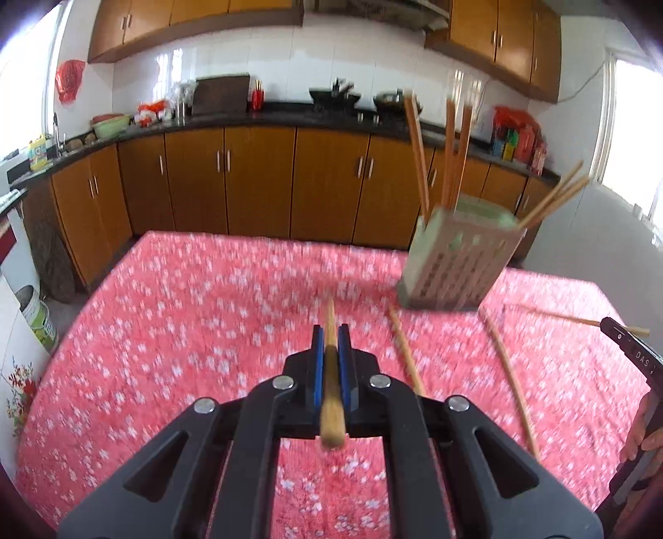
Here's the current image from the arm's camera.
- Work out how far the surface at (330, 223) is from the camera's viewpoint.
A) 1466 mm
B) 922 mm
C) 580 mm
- A)
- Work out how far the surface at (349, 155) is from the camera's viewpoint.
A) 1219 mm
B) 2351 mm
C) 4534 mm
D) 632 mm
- A)
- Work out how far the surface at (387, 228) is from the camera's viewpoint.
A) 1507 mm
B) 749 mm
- A)
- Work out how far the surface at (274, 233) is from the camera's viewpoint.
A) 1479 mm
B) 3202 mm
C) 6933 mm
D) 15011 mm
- A)
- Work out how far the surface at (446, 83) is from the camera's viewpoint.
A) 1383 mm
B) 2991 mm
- A)
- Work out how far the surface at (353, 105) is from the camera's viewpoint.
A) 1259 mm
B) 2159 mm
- A)
